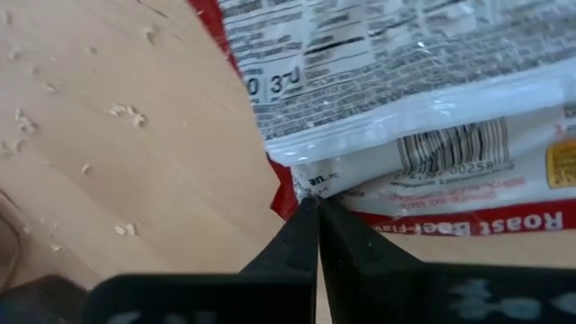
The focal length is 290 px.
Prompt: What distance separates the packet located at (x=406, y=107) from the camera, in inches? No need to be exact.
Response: Maybe 4 in.

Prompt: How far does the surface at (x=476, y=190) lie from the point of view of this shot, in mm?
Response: Close to 99 mm.

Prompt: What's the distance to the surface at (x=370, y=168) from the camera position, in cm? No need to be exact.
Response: That's 10 cm.

